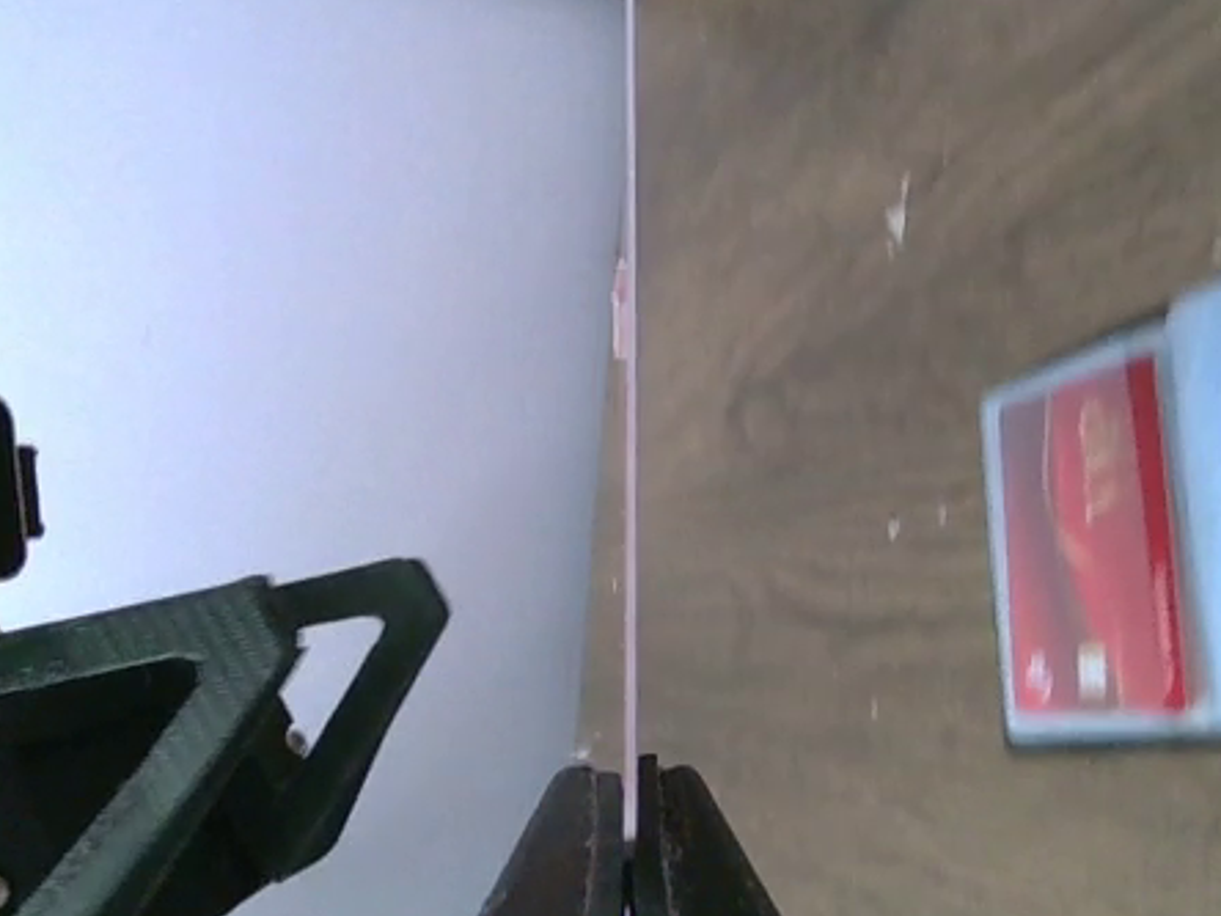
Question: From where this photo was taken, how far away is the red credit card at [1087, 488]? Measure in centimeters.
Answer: approx. 27.0 centimeters

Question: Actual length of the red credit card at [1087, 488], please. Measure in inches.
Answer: approx. 3.3 inches

